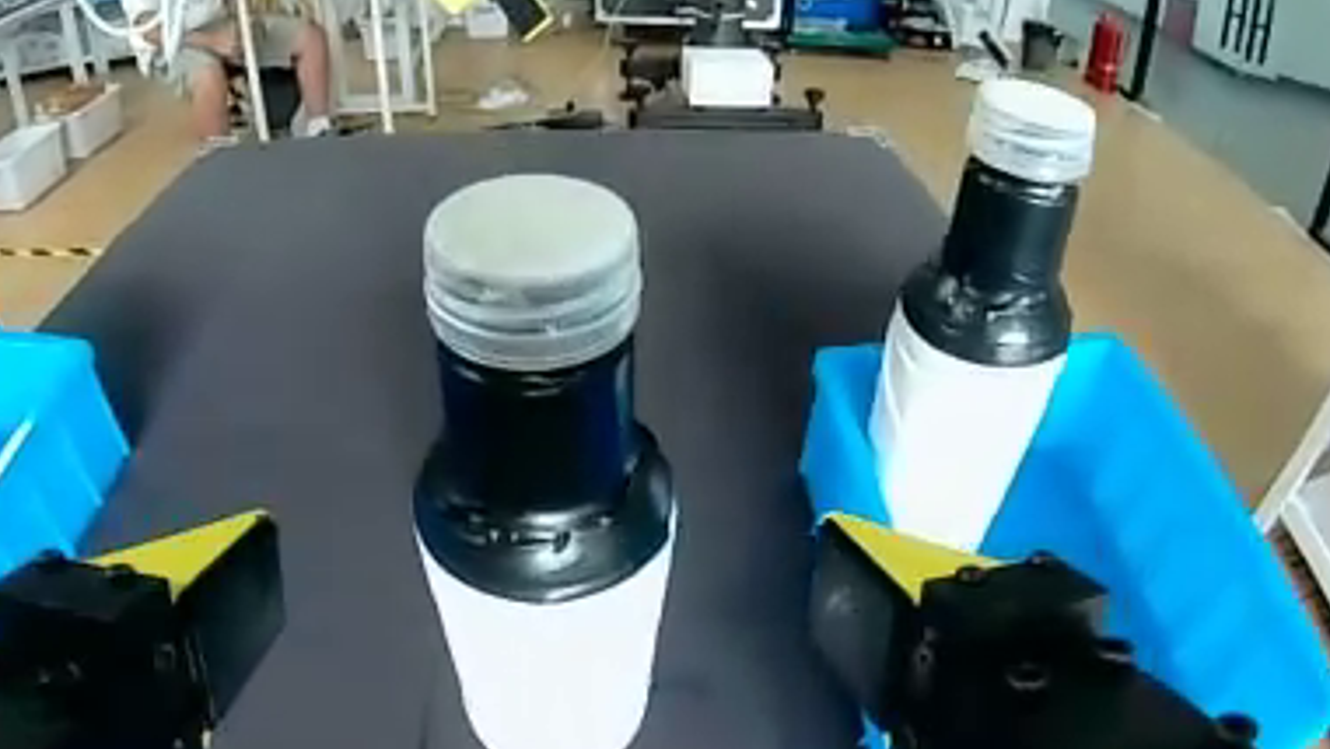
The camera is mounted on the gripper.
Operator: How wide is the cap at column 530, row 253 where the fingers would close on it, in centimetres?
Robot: About 3.7 centimetres.
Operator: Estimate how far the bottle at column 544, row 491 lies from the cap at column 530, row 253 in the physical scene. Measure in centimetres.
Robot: About 5.1 centimetres.
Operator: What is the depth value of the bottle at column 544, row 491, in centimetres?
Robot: About 14.4 centimetres.
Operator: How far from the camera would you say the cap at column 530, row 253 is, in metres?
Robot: About 0.126 metres.
